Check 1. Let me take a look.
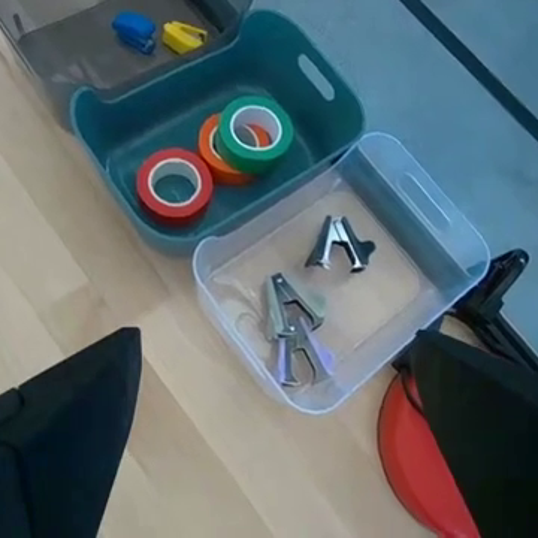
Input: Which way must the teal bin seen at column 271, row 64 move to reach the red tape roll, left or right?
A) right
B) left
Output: B
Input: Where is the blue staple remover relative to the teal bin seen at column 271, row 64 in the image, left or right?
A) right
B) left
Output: B
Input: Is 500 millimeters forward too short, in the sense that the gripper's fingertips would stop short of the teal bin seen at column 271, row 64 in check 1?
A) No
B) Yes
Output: A
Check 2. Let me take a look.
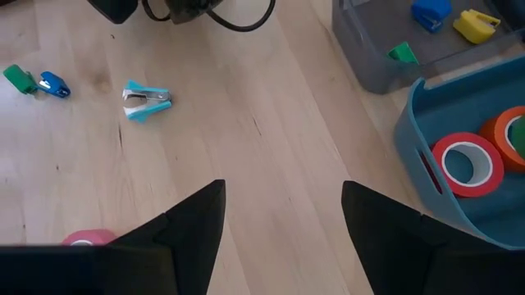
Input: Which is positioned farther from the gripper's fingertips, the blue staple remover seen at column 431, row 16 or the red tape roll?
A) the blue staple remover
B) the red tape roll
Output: A
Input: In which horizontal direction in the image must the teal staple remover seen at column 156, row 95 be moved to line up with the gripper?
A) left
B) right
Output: B
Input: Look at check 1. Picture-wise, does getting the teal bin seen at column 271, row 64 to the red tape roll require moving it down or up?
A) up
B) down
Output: B
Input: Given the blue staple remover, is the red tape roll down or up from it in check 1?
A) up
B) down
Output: B
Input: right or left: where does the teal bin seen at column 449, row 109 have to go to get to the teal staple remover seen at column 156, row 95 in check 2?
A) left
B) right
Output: A
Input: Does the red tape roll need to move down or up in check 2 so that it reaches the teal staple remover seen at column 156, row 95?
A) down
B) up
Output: B
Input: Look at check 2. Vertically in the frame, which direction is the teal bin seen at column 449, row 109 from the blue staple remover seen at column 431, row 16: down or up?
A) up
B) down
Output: B
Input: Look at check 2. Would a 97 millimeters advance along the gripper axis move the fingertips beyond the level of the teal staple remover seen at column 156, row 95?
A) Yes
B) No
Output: B
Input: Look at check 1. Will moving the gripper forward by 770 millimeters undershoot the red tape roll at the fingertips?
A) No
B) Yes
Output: A
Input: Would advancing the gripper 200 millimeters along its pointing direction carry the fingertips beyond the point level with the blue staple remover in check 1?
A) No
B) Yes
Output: A
